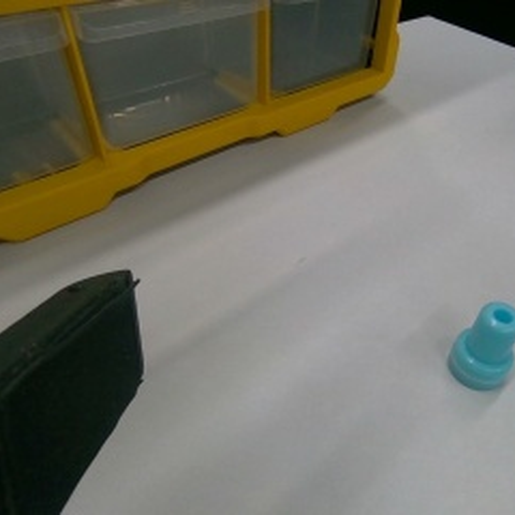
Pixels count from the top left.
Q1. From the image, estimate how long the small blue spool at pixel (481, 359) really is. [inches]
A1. approximately 1.6 in

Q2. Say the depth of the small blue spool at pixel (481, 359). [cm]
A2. approximately 20.0 cm

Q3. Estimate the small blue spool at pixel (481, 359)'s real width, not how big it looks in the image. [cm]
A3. approximately 2.2 cm

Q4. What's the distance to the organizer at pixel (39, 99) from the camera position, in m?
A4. approximately 0.231 m

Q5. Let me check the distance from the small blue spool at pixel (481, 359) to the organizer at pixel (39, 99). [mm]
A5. approximately 245 mm

